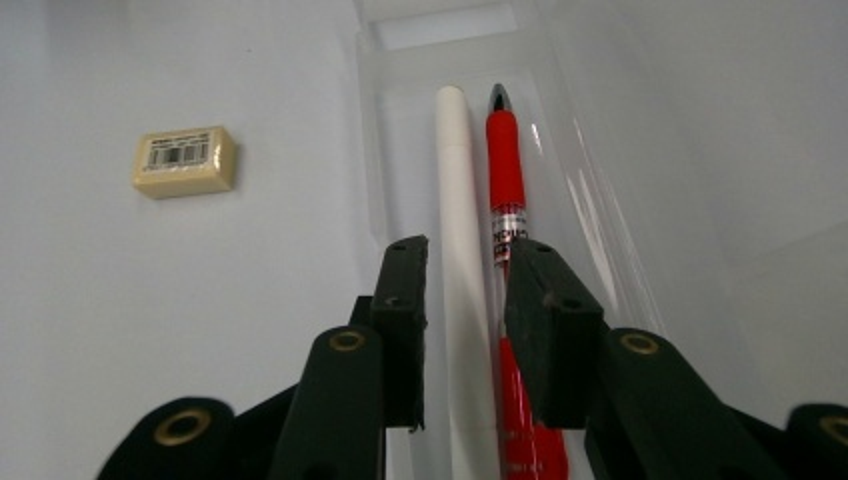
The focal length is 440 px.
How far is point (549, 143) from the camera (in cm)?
16.2
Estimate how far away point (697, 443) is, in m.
0.050
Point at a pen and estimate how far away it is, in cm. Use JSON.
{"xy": [507, 171], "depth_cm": 14.5}
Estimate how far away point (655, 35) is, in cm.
17.9
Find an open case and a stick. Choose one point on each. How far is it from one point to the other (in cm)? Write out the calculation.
Open case: pixel (601, 241), depth ≈ 14.5 cm
Stick: pixel (455, 189), depth ≈ 14.5 cm
Gap in the image plane ≈ 5.2 cm
Depth gap = 14.5 - 14.5 = 0.0 cm
Straight-line distance = √(gap in the image plane² + depth gap²) = √(5.2² + 0.0²) = 5.2 cm
